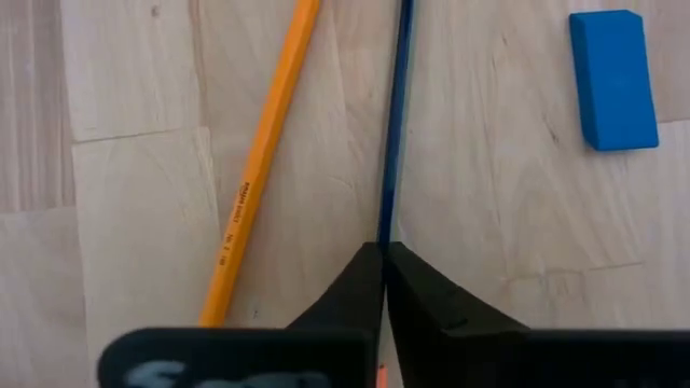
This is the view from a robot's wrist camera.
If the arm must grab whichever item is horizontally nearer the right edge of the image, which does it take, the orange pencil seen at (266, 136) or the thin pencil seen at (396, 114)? the thin pencil
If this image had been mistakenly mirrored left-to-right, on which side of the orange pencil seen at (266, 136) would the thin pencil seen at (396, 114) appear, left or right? left
